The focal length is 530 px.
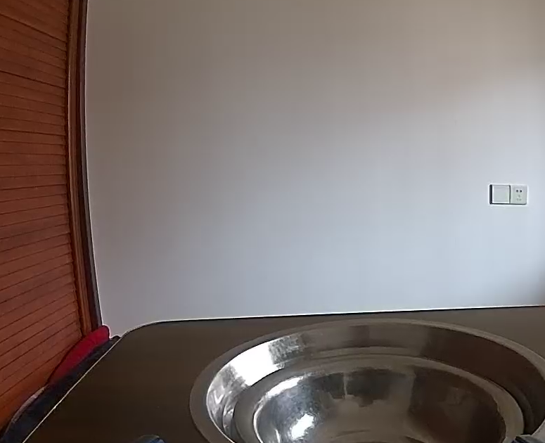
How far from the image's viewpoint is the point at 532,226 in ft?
6.923

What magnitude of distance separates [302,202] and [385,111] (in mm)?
531

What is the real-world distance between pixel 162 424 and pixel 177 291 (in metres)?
2.060

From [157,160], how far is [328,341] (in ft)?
7.177

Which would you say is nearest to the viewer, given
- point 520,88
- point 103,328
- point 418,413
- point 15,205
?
point 418,413

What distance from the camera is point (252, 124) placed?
2.267 meters

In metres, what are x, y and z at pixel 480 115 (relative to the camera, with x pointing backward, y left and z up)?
(-2.115, -0.881, 0.487)

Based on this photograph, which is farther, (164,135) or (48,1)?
(164,135)

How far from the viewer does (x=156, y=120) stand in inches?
91.60

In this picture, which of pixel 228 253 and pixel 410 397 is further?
pixel 228 253

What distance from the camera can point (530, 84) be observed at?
2065 millimetres

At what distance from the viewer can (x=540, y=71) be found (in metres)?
2.053

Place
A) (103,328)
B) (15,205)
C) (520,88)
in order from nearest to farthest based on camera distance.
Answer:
(15,205) < (103,328) < (520,88)

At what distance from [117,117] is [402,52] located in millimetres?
1306

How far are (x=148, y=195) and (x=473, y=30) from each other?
5.328 feet

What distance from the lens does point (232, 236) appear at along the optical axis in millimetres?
2318

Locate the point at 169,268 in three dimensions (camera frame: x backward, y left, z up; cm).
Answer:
(-237.3, 47.8, -20.8)

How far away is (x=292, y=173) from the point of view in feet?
7.401

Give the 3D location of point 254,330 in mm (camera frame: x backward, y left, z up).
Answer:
(-554, 20, -116)

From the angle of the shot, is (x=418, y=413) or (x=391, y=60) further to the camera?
(x=391, y=60)

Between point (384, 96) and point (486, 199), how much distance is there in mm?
629

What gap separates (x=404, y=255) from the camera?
2.210 meters

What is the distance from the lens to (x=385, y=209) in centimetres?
221.0
